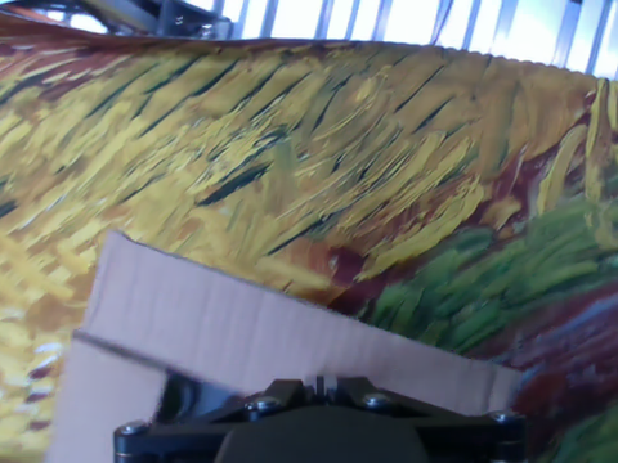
The camera is separated from the spot at pixel (225,37) by 42.0 centimetres.
Between the spot at pixel (34,225) and the spot at pixel (425,248), the nearer to the camera turns out to be the spot at pixel (425,248).
In this photo, of the spot at pixel (224,251) and the spot at pixel (546,127), the one closer to the camera is the spot at pixel (546,127).
The distance between the lens and the spot at pixel (53,277) is 46.2 centimetres.
Seen from the camera, the spot at pixel (283,121) lies at a depth of 41.3 centimetres.
The distance separating the spot at pixel (224,251) and the spot at pixel (225,37) is roughly 15.4 centimetres.
The distance from the spot at pixel (546,127) to the spot at pixel (53,277) is 37.7 centimetres.
